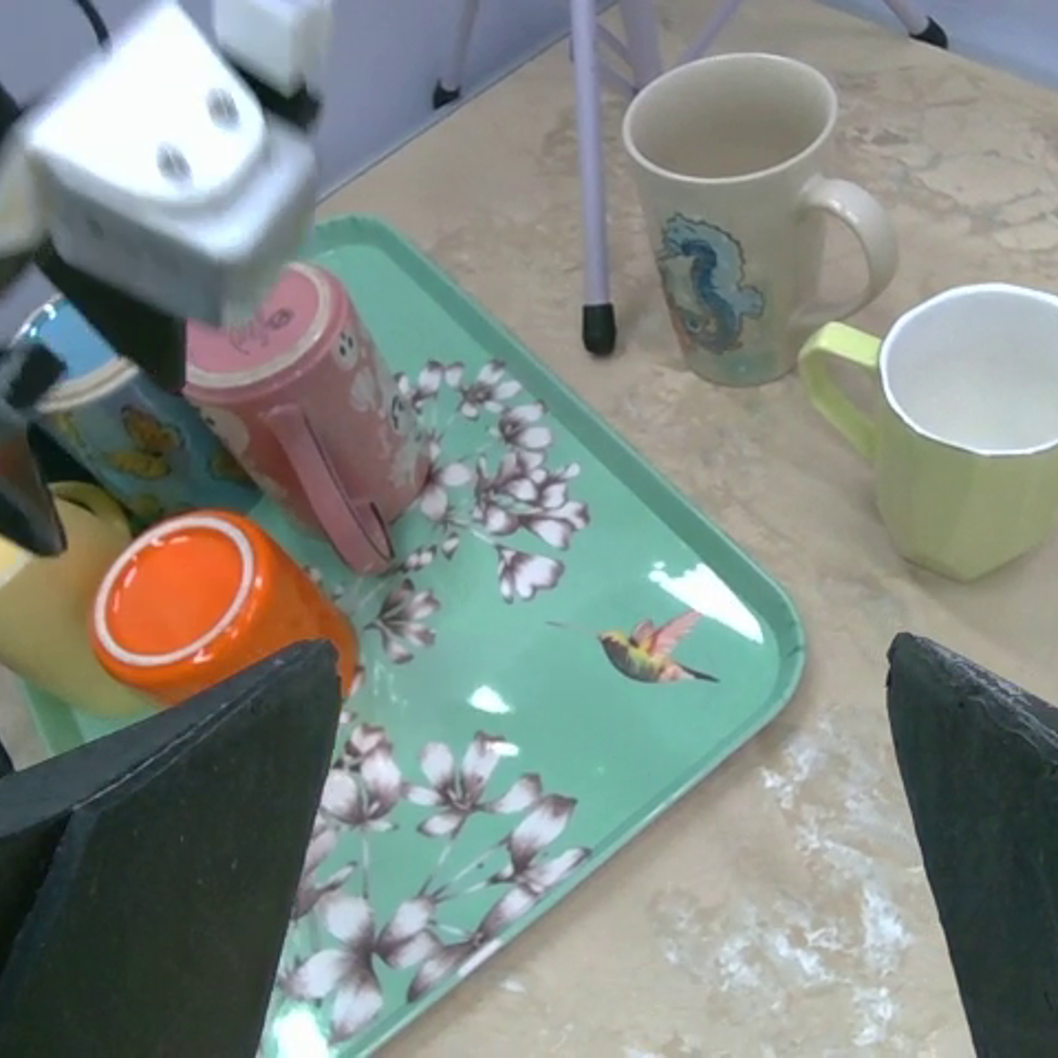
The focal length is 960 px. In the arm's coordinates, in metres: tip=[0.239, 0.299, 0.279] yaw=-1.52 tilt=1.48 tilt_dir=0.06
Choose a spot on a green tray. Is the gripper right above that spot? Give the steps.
Green tray: pixel (523, 743)
Where the gripper would land: (731, 1043)
Gap right in the image ≈ -0.081 m
Gap up in the image ≈ 0.121 m
Image right, in the arm's axes = (cos(yaw), sin(yaw)) = (cos(-1.52), sin(-1.52)) = (0.051, -0.999)
Image up, in the arm's axes = (-sin(yaw), cos(yaw)) = (0.999, 0.051)
Move = gap right * image right + gap up * image up = -0.081 * (0.051, -0.999) + 0.121 * (0.999, 0.051) = (0.117, 0.087) m
Target = tip + move = (0.239, 0.299) + (0.117, 0.087) = (0.356, 0.386) m
Length of the move = sqrt(0.117^2 + 0.087^2) = 0.146 m
Lined up (within 0.02 m)? 0.146 >= 0.02, so no
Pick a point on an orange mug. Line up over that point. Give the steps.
Orange mug: pixel (203, 605)
Where the gripper would land: (731, 1043)
Gap right in the image ≈ -0.193 m
Gap up in the image ≈ 0.148 m
Image right, in the arm's axes = (cos(yaw), sin(yaw)) = (cos(-1.52), sin(-1.52)) = (0.051, -0.999)
Image up, in the arm's axes = (-sin(yaw), cos(yaw)) = (0.999, 0.051)
Move = gap right * image right + gap up * image up = -0.193 * (0.051, -0.999) + 0.148 * (0.999, 0.051) = (0.138, 0.200) m
Target = tip + move = (0.239, 0.299) + (0.138, 0.200) = (0.377, 0.499) m
Length of the move = sqrt(0.138^2 + 0.200^2) = 0.243 m
Lined up to begin with (within 0.02 m)? 0.243 >= 0.02, so no
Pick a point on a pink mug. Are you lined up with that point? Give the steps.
Pink mug: pixel (289, 386)
Where the gripper would land: (731, 1043)
Gap right in the image ≈ -0.158 m
Gap up in the image ≈ 0.233 m
Image right, in the arm's axes = (cos(yaw), sin(yaw)) = (cos(-1.52), sin(-1.52)) = (0.051, -0.999)
Image up, in the arm's axes = (-sin(yaw), cos(yaw)) = (0.999, 0.051)
Move = gap right * image right + gap up * image up = -0.158 * (0.051, -0.999) + 0.233 * (0.999, 0.051) = (0.225, 0.170) m
Target = tip + move = (0.239, 0.299) + (0.225, 0.170) = (0.464, 0.469) m
Length of the move = sqrt(0.225^2 + 0.170^2) = 0.282 m
Lined up (within 0.02 m)? 0.282 >= 0.02, so no
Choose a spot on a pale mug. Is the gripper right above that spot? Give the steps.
Pale mug: pixel (730, 122)
Where the gripper would land: (731, 1043)
Gap right in the image ≈ 0.041 m
Gap up in the image ≈ 0.367 m
Image right, in the arm's axes = (cos(yaw), sin(yaw)) = (cos(-1.52), sin(-1.52)) = (0.051, -0.999)
Image up, in the arm's axes = (-sin(yaw), cos(yaw)) = (0.999, 0.051)
Move = gap right * image right + gap up * image up = 0.041 * (0.051, -0.999) + 0.367 * (0.999, 0.051) = (0.369, -0.022) m
Target = tip + move = (0.239, 0.299) + (0.369, -0.022) = (0.608, 0.277) m
Length of the move = sqrt(0.369^2 + (-0.022)^2) = 0.370 m
Lined up (within 0.02 m)? 0.370 >= 0.02, so no
